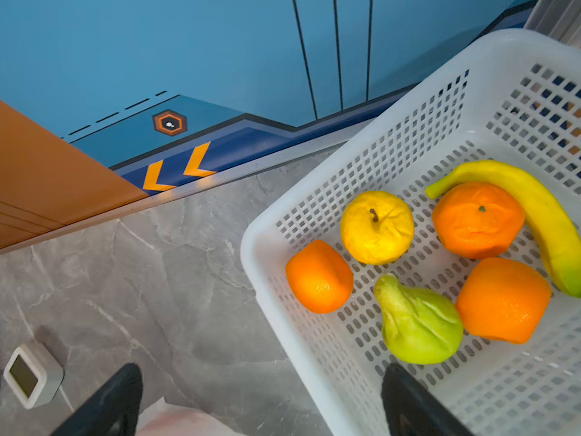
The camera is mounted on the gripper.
Exchanging the green pear with the orange fruit at (320, 277), does the green pear travel toward the image's right or left side?
=> left
If the picture were rotated 90 degrees clockwise, would the orange fruit at (320, 277) appear below or above the green pear?
=> above
A person stands in front of the camera, facing it. Which of their hands, right or left, is nearer to the white basket at (528, 103)?
=> left
